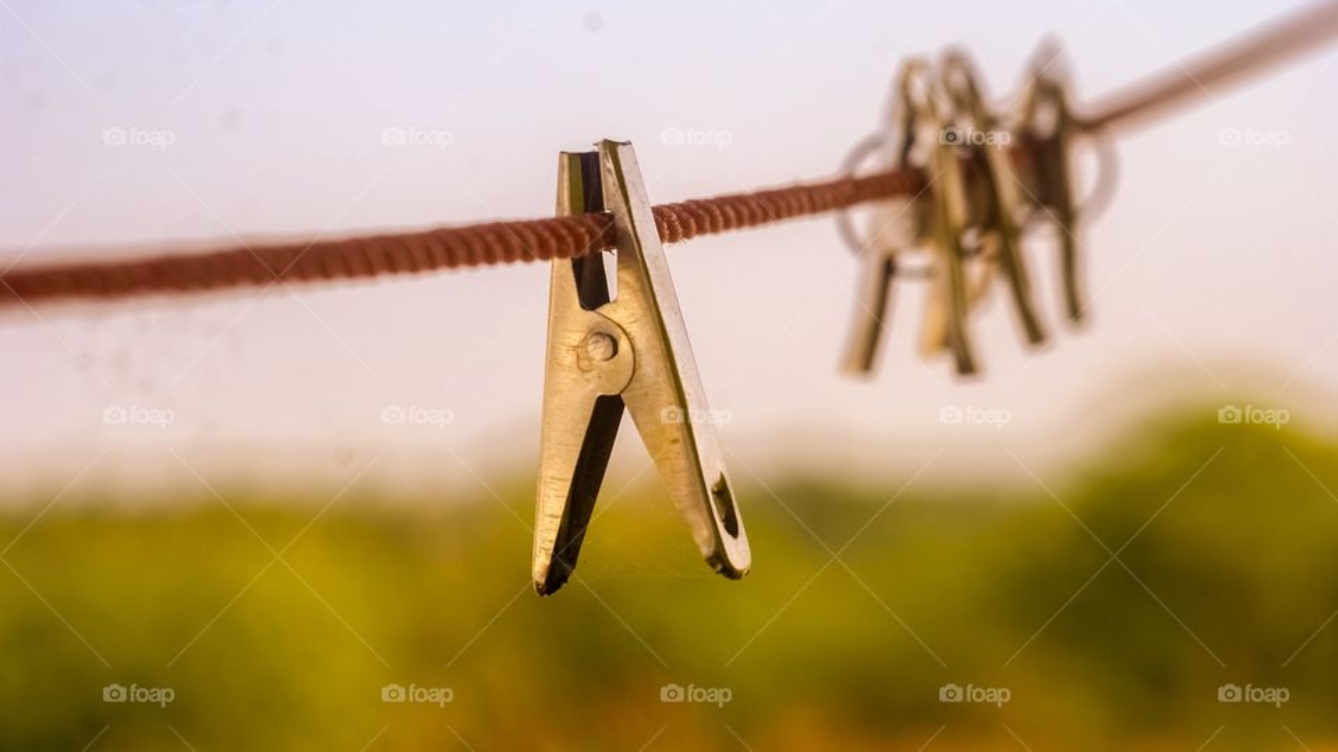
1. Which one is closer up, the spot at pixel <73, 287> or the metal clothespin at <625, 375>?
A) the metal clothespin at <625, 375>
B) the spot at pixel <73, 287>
B) the spot at pixel <73, 287>
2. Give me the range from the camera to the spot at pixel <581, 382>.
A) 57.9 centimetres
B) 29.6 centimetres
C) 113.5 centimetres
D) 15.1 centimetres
B) 29.6 centimetres
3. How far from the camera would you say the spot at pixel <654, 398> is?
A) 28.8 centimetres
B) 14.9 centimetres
A) 28.8 centimetres
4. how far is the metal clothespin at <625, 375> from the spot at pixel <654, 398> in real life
0.6 centimetres
